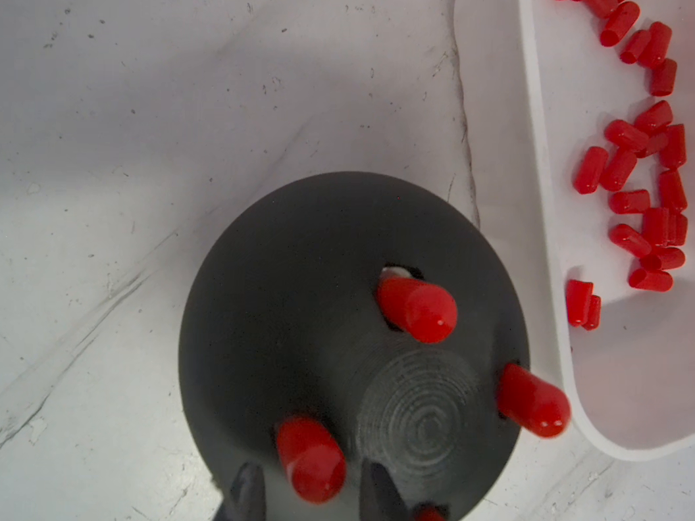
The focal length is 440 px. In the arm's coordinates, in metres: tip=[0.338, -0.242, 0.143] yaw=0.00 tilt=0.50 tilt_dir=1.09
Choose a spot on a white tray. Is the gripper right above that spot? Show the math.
White tray: at (529, 53)
Going straight down, the gripper lands at: (320, 489)
Offset right in the picture ≈ 0.094 m
Offset up in the picture ≈ 0.112 m
Picture right, in the arm's axes = (cos(yaw), sin(yaw)) = (cos(0.00), sin(0.00)) = (1.000, 0.000)
Picture up, in the arm's axes = (-sin(yaw), cos(yaw)) = (0.000, 1.000)
Move = offset right × picture right + offset up × picture up = 0.094 × (1.000, 0.000) + 0.112 × (0.000, 1.000) = (0.094, 0.112) m
New position = tip + move = (0.338, -0.242) + (0.094, 0.112) = (0.432, -0.130) m
Distance to move = √(0.094² + 0.112²) = 0.146 m
Lined up (within 0.02 m)? 0.146 ≥ 0.02, so no
